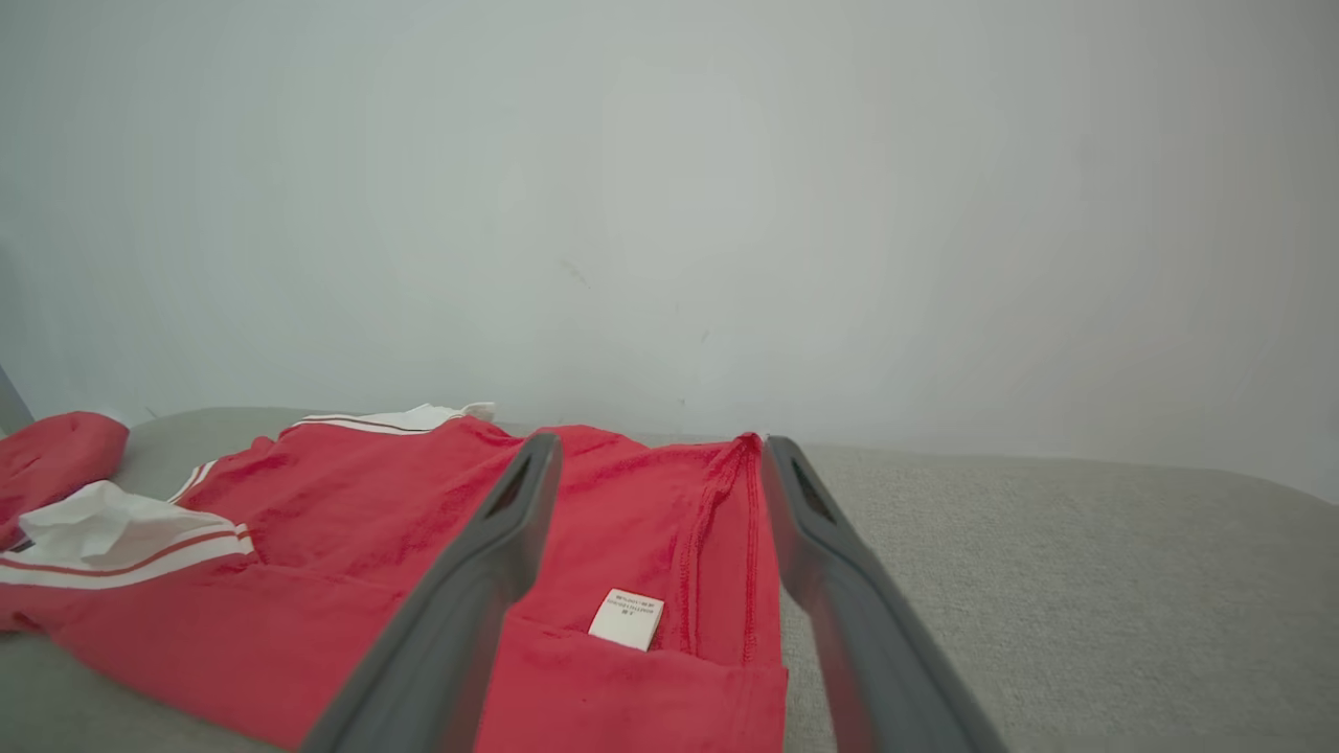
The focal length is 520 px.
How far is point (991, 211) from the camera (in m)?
0.52
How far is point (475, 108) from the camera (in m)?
0.58
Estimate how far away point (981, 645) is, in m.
0.22
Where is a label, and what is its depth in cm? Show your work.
Location: (626, 619)
Opposite edges: (599, 608), (656, 627)
Size in the image = √((656 − 599)² + (627 − 608)²) = 60 px
Actual size ≈ 2.7 cm
Depth = focal length × actual size / size in the image = 520 × 2.7 / 60 = 23.4 cm
